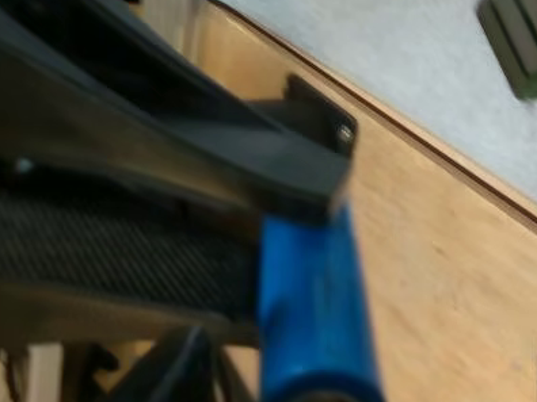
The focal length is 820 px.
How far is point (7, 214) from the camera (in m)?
0.168
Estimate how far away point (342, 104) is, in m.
0.484
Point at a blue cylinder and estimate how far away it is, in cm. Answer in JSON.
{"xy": [322, 398], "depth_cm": 11.5}
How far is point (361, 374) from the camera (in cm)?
11.5
